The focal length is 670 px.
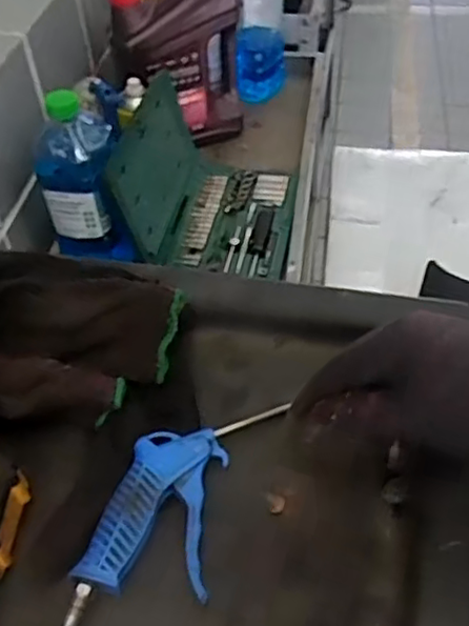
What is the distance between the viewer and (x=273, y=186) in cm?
109.3

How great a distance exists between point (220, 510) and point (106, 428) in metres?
0.106

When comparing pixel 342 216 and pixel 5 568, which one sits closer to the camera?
pixel 5 568

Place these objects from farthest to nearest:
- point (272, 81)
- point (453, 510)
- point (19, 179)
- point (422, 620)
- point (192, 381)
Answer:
point (272, 81), point (19, 179), point (192, 381), point (453, 510), point (422, 620)

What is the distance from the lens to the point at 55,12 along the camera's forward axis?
3.481ft

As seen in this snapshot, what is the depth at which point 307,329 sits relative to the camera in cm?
55.6

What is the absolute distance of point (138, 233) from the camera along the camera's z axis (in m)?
0.938

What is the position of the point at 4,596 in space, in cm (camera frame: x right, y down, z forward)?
(-14.8, 18.2, 42.6)

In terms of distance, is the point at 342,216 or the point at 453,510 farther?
the point at 342,216

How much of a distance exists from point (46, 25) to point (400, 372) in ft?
3.020

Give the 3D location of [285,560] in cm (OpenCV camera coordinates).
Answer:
(3.4, 16.6, 44.2)

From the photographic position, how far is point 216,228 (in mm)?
1023

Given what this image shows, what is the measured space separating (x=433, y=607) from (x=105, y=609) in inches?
8.02

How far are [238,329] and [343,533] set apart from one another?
0.193m

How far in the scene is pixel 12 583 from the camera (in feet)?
1.419

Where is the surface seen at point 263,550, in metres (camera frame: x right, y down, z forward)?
(0.020, 0.161, 0.447)

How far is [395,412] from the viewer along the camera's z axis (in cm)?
38.6

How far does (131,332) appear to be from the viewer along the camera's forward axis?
51.5 centimetres

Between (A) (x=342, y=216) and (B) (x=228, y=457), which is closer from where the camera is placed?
(B) (x=228, y=457)

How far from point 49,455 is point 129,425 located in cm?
6.1

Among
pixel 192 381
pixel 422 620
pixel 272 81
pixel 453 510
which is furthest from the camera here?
pixel 272 81

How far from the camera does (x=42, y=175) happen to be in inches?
34.09

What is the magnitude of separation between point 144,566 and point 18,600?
82mm
